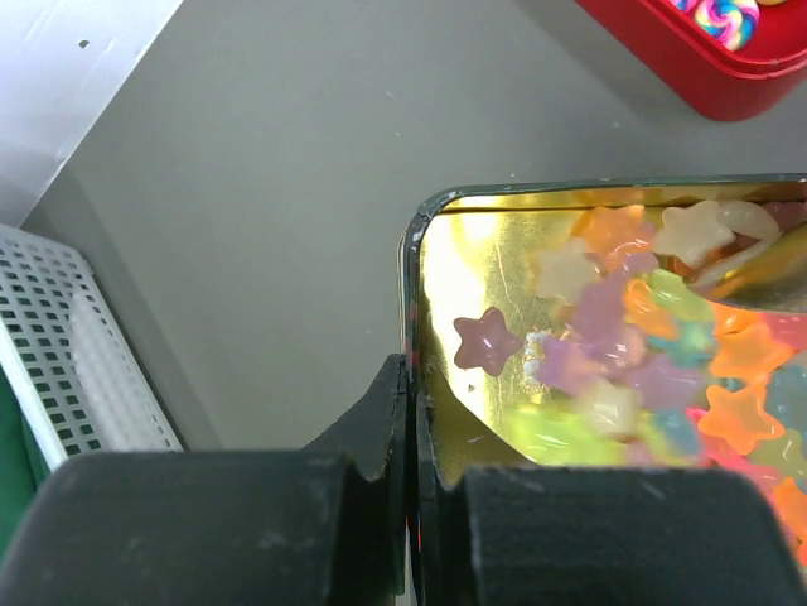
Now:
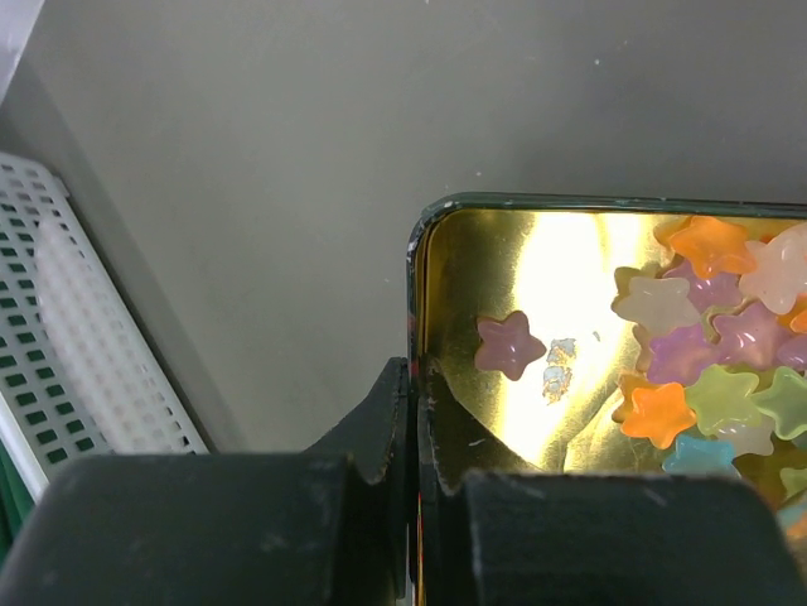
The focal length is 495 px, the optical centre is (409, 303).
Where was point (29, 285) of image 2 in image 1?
[67, 343]
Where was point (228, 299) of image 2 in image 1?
[235, 355]
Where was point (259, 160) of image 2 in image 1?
[268, 242]
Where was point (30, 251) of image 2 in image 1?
[67, 316]
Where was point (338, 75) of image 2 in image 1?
[333, 179]
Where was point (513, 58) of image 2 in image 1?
[459, 169]
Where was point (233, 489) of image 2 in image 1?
on the gripper
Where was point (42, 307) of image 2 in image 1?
[76, 361]
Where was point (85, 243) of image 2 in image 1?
[106, 312]
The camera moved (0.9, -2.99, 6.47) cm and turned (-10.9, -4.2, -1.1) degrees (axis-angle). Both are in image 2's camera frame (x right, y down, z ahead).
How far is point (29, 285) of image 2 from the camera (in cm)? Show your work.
In image 1: (67, 343)
Lens distortion: small
With the camera's turn undone = (67, 343) rotated by (10.9, 4.2, 1.1) degrees = (117, 243)
Shift in x = 117 - 29 = 88 px
Pixels from centre = 117 - 409 = -292 px
Depth = (focal length * move right - pixels from centre * move ahead) / shift = (495 * 0.9 - (-292) * 6.47) / 88 = (445.5 - (-1889.24)) / 88 = 2334.74 / 88 = 26.5 cm
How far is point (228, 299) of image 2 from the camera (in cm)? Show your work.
In image 1: (235, 355)
Lens distortion: small
With the camera's turn undone = (235, 355) rotated by (10.9, 4.2, 1.1) degrees = (275, 257)
Shift in x = 275 - 228 = 47 px
Pixels from centre = 275 - 409 = -134 px
Depth = (focal length * move right - pixels from centre * move ahead) / shift = (495 * 0.9 - (-134) * 6.47) / 47 = (445.5 - (-866.98)) / 47 = 1312.48 / 47 = 27.9 cm
